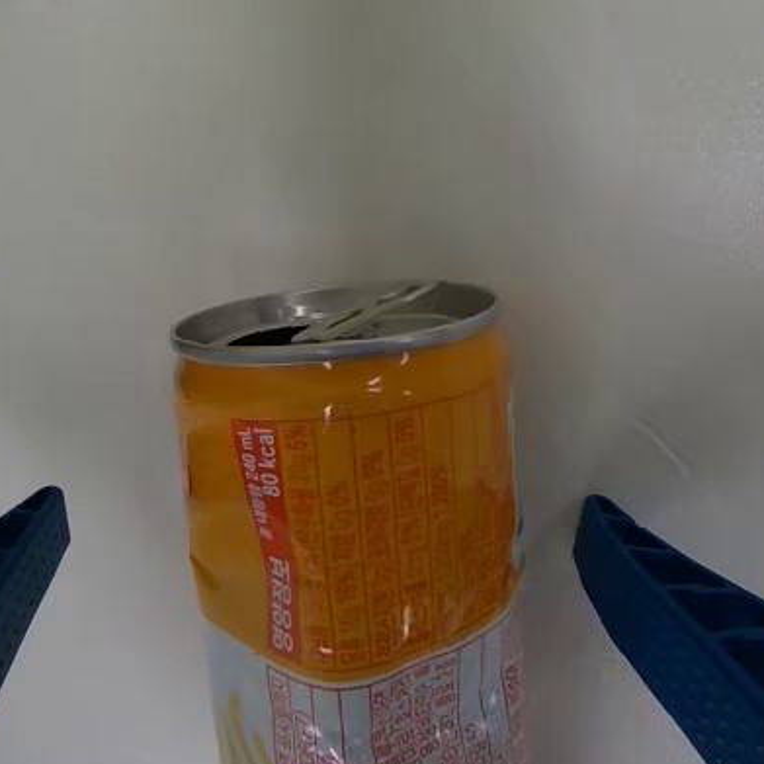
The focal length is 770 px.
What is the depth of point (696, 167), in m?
0.12
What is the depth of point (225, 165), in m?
0.15
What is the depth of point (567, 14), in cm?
12.6
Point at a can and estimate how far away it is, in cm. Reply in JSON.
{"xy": [356, 532], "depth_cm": 9.9}
